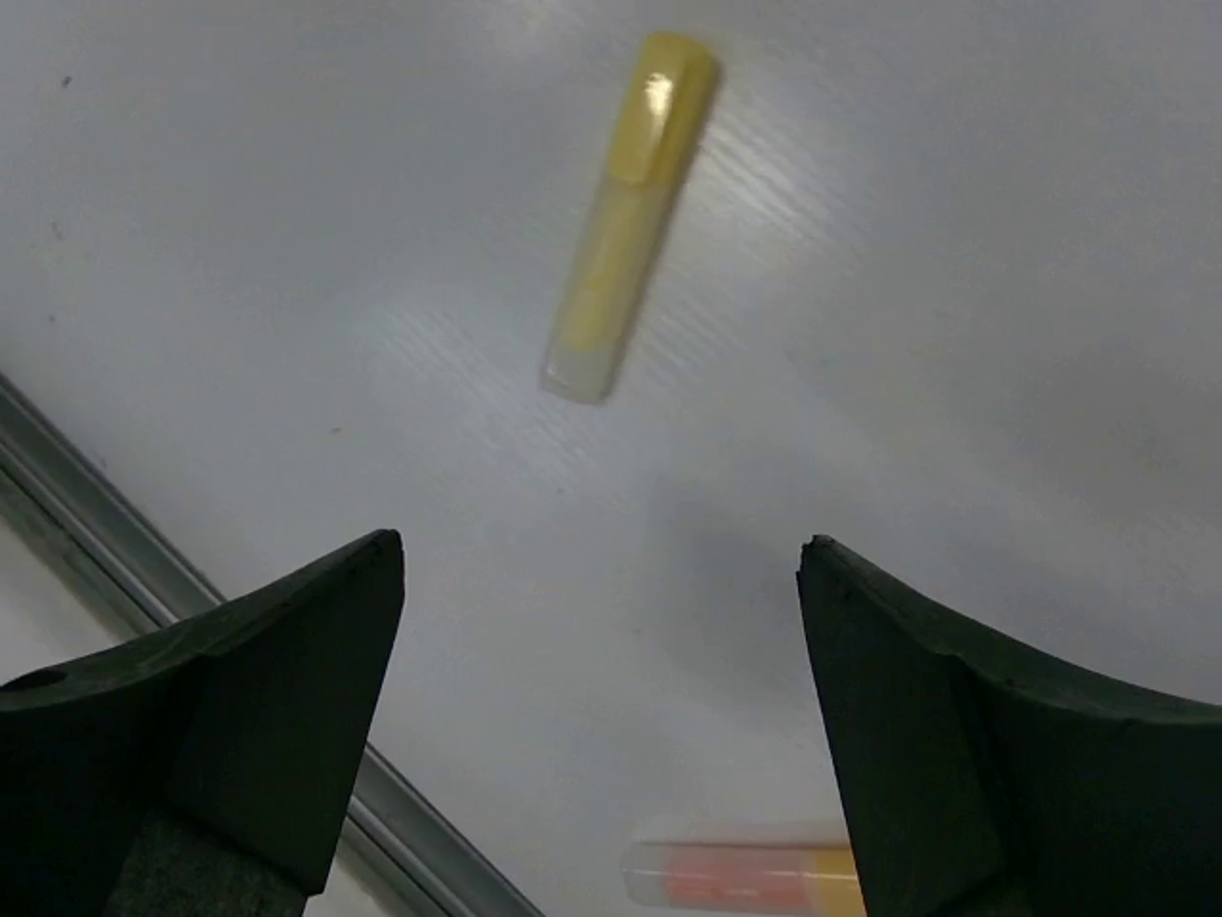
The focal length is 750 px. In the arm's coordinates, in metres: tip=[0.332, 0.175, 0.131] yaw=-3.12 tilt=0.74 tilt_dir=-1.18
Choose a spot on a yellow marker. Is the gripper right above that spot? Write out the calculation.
Yellow marker: pixel (669, 96)
Spot straight below the gripper: (719, 450)
Gap right in the picture ≈ -0.014 m
Gap up in the picture ≈ 0.110 m
Picture right, in the arm's axes = (cos(yaw), sin(yaw)) = (cos(-3.12), sin(-3.12)) = (-1.000, -0.022)
Picture up, in the arm's axes = (-sin(yaw), cos(yaw)) = (0.022, -1.000)
Move = gap right × picture right + gap up × picture up = -0.014 × (-1.000, -0.022) + 0.110 × (0.022, -1.000) = (0.016, -0.110) m
New position = tip + move = (0.332, 0.175) + (0.016, -0.110) = (0.348, 0.065) m
Distance to move = √(0.016² + (-0.110)²) = 0.111 m
Lined up (within 0.02 m)? 0.111 ≥ 0.02, so no
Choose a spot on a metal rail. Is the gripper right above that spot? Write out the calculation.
Metal rail: pixel (65, 511)
Spot straight below the gripper: (719, 450)
Gap right in the picture ≈ -0.330 m
Gap up in the picture ≈ -0.050 m
Picture right, in the arm's axes = (cos(yaw), sin(yaw)) = (cos(-3.12), sin(-3.12)) = (-1.000, -0.022)
Picture up, in the arm's axes = (-sin(yaw), cos(yaw)) = (0.022, -1.000)
Move = gap right × picture right + gap up × picture up = -0.330 × (-1.000, -0.022) + (-0.050) × (0.022, -1.000) = (0.329, 0.057) m
New position = tip + move = (0.332, 0.175) + (0.329, 0.057) = (0.661, 0.232) m
Distance to move = √(0.329² + 0.057²) = 0.334 m
Lined up (within 0.02 m)? 0.334 ≥ 0.02, so no
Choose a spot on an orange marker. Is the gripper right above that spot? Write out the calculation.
Orange marker: pixel (753, 879)
Spot straight below the gripper: (719, 450)
Gap right in the picture ≈ 0.018 m
Gap up in the picture ≈ -0.157 m
Picture right, in the arm's axes = (cos(yaw), sin(yaw)) = (cos(-3.12), sin(-3.12)) = (-1.000, -0.022)
Picture up, in the arm's axes = (-sin(yaw), cos(yaw)) = (0.022, -1.000)
Move = gap right × picture right + gap up × picture up = 0.018 × (-1.000, -0.022) + (-0.157) × (0.022, -1.000) = (-0.021, 0.157) m
New position = tip + move = (0.332, 0.175) + (-0.021, 0.157) = (0.311, 0.332) m
Distance to move = √((-0.021)² + 0.157²) = 0.158 m
Lined up (within 0.02 m)? 0.158 ≥ 0.02, so no
